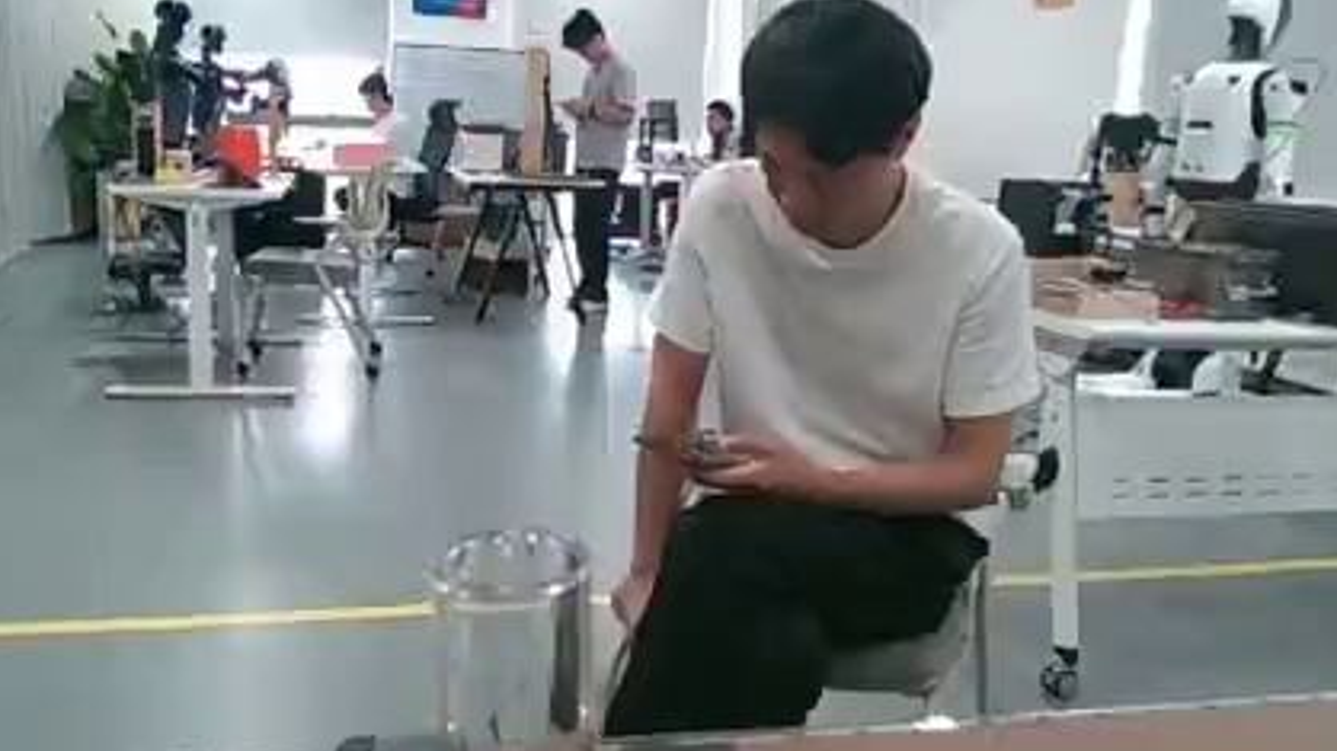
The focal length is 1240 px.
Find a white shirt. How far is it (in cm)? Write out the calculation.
Position in the image: (846, 353)
Opposite edges: (657, 306), (1031, 328)
Span in the image = √((1031 − 657)² + (328 − 306)²) = 375 px
Real span ≈ 45.3 cm
Depth = focal length × real span ÷ span in the image = 1240 × 45.3 ÷ 375 = 149.8 cm
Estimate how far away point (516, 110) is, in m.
6.712
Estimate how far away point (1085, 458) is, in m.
2.477
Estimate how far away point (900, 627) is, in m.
1.505
